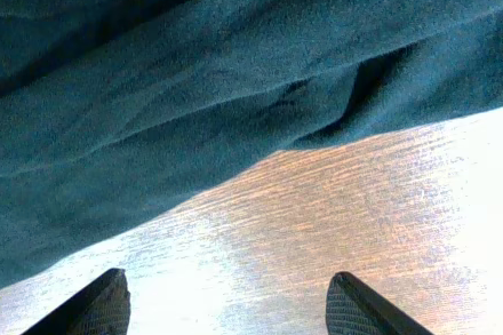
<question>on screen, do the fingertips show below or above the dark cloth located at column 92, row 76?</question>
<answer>below</answer>
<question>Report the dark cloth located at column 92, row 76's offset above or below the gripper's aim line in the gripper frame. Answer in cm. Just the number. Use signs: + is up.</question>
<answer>3.2</answer>
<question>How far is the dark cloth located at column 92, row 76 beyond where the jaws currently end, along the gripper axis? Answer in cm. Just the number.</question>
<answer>10.0</answer>
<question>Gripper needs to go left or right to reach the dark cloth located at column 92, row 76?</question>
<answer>left</answer>
